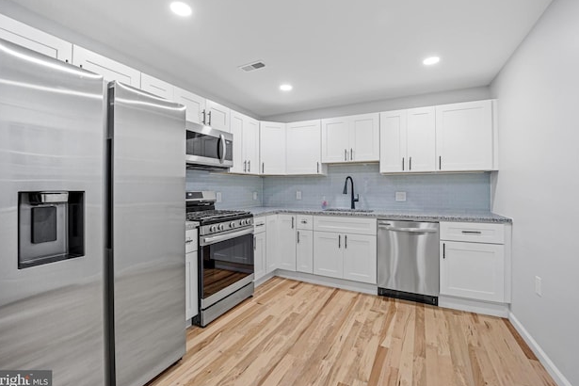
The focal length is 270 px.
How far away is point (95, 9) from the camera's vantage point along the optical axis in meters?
1.86

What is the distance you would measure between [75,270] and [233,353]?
4.07 feet

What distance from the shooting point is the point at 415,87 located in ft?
10.8

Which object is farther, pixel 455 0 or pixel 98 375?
pixel 455 0

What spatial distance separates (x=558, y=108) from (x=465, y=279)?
1728 millimetres

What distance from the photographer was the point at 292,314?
264 centimetres

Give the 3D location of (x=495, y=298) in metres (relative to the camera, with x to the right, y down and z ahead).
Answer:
(1.97, 1.01, 2.62)

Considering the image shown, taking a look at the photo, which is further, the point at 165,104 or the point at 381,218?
the point at 381,218

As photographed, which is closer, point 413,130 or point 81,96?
point 81,96

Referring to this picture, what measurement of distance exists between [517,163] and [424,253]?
118 cm

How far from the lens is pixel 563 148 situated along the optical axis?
168 cm

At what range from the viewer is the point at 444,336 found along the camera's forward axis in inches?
89.4

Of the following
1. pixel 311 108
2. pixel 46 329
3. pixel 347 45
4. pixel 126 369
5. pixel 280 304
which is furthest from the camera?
pixel 311 108

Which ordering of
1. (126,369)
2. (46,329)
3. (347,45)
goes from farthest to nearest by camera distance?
(347,45) > (126,369) > (46,329)

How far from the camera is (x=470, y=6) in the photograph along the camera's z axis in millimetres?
1840

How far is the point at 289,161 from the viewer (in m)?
4.03

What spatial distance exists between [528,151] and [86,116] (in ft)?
9.88

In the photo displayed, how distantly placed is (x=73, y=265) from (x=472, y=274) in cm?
322

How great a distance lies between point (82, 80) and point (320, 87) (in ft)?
8.31

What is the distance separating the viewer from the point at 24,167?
1124 millimetres

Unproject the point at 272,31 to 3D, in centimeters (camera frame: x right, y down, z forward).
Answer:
(-13, -127, 213)

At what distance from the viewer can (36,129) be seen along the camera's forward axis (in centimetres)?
116

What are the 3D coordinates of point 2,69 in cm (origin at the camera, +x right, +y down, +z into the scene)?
(-113, -49, 106)
